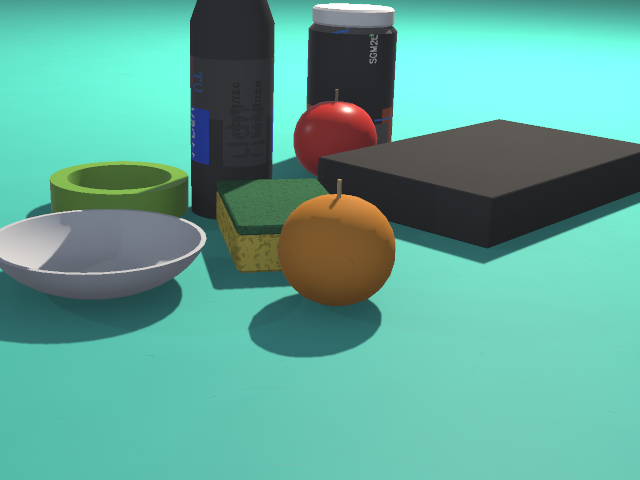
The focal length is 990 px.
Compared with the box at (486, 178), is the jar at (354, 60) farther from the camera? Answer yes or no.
Yes.

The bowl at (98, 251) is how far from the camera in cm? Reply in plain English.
Looking through the camera, the bowl at (98, 251) is about 62.0 centimeters away.

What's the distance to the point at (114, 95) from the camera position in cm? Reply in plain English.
The image puts the point at (114, 95) at a depth of 120.5 centimeters.

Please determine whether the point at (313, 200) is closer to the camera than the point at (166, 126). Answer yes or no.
Yes.

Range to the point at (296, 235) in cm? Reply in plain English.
Seen from the camera, the point at (296, 235) lies at a depth of 53.7 centimeters.

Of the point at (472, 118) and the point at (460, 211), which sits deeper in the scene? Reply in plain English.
Out of the point at (472, 118) and the point at (460, 211), the one further from the camera is the point at (472, 118).

